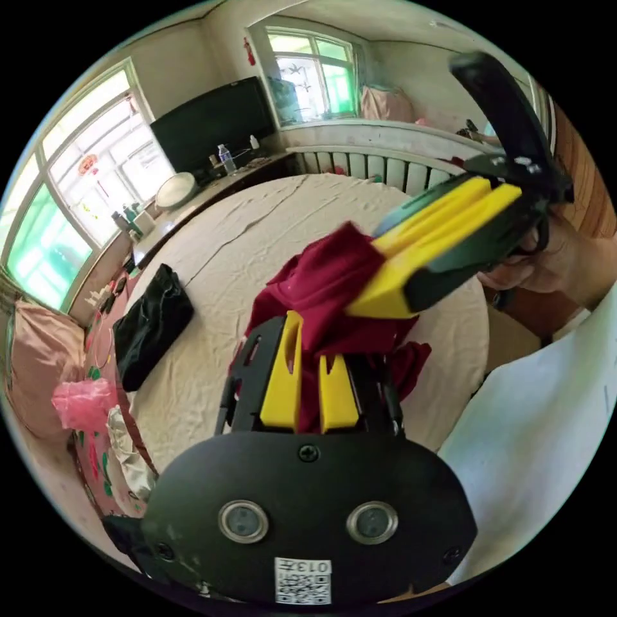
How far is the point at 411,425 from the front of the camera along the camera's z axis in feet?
0.828

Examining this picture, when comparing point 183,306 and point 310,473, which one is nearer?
point 310,473

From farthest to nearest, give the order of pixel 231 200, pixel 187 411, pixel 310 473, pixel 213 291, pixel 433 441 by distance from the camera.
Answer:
pixel 231 200 > pixel 213 291 > pixel 187 411 > pixel 433 441 > pixel 310 473

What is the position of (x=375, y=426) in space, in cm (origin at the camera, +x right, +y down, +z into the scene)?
(2.4, 4.3, 5.8)

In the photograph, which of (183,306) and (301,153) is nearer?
(183,306)

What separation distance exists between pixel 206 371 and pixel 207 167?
1.532m

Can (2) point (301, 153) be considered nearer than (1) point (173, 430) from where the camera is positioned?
No

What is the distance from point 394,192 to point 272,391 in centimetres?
83.0

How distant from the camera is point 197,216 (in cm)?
81.6

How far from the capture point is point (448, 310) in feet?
1.087

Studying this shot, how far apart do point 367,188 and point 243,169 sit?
937mm

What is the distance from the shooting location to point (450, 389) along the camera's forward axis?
10.38 inches

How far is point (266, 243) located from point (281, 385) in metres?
0.547

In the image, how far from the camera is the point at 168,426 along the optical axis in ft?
1.017

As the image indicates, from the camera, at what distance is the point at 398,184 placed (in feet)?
2.861

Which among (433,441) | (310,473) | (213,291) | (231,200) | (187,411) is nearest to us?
(310,473)

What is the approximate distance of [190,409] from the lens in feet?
1.071

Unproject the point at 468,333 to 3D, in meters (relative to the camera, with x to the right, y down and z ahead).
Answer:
(0.338, 0.043, 0.302)

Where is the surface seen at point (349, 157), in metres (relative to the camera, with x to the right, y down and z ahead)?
(0.251, -1.038, 0.927)

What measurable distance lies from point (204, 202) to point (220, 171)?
1.513ft

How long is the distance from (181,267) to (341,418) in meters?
0.770

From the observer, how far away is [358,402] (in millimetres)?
67

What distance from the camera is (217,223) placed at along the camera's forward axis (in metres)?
0.697
